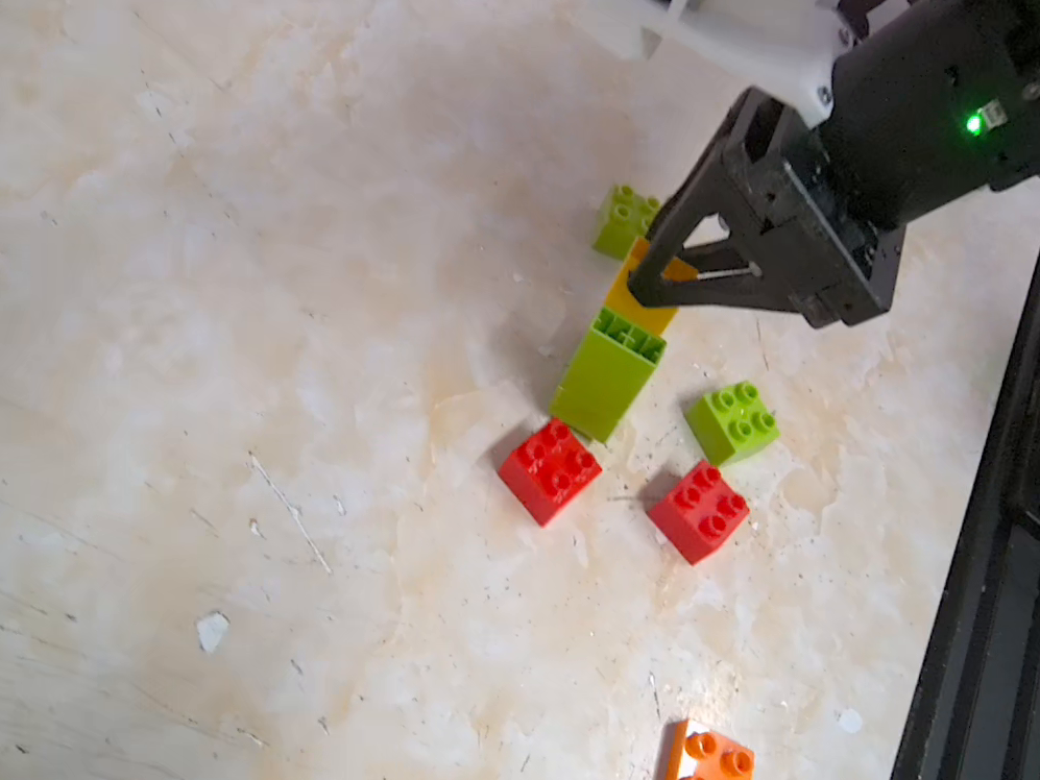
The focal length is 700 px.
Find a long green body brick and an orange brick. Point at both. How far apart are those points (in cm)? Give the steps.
Long green body brick: pixel (621, 352), depth ~ 29.1 cm
Orange brick: pixel (710, 770), depth ~ 27.6 cm
Difference in the image plane ~ 16.0 cm
Depth difference = 29.1 - 27.6 = 1.5 cm
Total distance = sqrt(difference in the image plane**2 + depth difference**2) = sqrt(16.0**2 + 1.5**2) = 16.1 cm
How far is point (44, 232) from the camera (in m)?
0.303
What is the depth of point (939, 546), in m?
0.372
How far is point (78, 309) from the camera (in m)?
0.293
